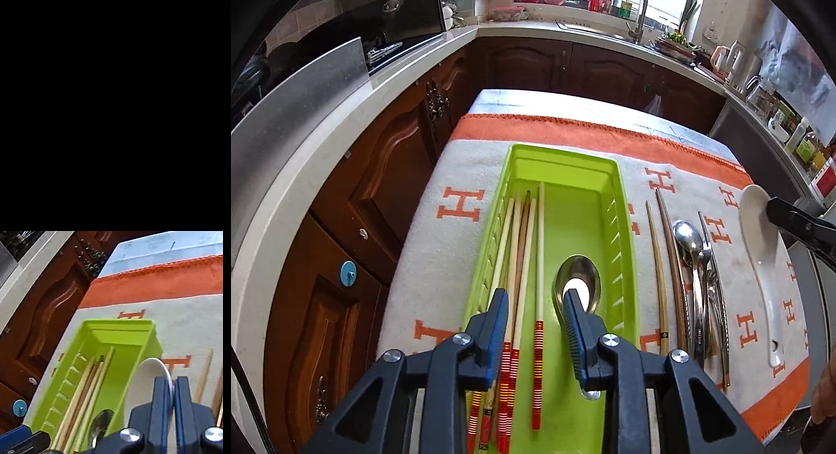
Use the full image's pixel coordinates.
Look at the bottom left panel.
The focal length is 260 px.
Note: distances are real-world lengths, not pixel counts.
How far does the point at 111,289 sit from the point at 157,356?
0.20m

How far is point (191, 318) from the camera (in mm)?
319

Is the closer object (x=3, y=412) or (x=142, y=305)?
(x=142, y=305)

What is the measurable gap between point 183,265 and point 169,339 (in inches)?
5.72

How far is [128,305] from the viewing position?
401 millimetres

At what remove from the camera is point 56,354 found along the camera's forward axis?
1.411ft

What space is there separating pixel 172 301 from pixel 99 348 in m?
0.12

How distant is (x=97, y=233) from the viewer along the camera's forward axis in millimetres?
714

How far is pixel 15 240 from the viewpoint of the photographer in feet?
2.03

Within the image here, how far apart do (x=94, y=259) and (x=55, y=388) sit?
0.48 meters

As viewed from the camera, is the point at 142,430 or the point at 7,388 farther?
the point at 7,388

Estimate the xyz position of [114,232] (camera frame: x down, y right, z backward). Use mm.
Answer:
(-355, -1, -776)

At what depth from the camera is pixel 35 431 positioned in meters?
0.30

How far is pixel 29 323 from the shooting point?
0.54m

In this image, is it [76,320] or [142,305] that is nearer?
[142,305]

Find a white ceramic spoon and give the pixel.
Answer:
(153, 372)

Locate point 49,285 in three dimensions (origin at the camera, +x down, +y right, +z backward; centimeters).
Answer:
(-13.0, -15.0, -58.3)

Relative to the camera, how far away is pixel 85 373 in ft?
1.15
